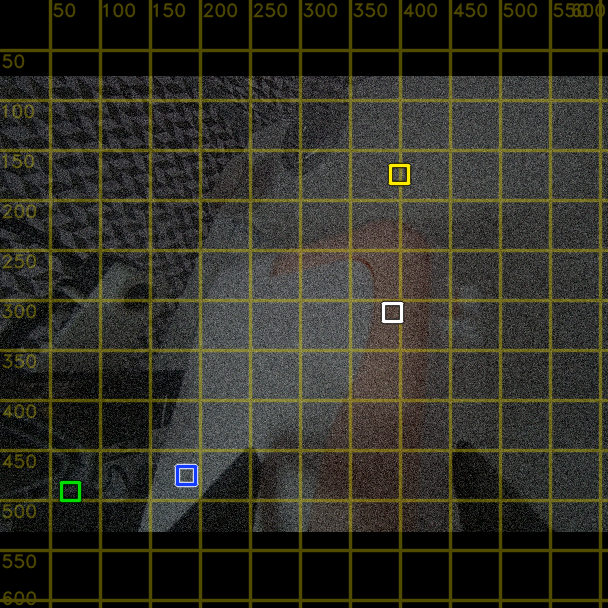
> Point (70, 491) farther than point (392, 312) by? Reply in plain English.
Depth-wise, point (70, 491) exceeds point (392, 312) by 1.5 inches.
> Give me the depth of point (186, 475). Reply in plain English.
The depth at point (186, 475) is 5.2 inches.
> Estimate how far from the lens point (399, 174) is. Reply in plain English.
From the lens, point (399, 174) is about 12.2 inches away.
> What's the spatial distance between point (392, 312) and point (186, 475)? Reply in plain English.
A straight line from point (392, 312) to point (186, 475) would be 4.9 inches long.
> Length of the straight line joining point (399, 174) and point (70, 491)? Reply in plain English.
The segment joining point (399, 174) and point (70, 491) has a length of 14.5 inches.
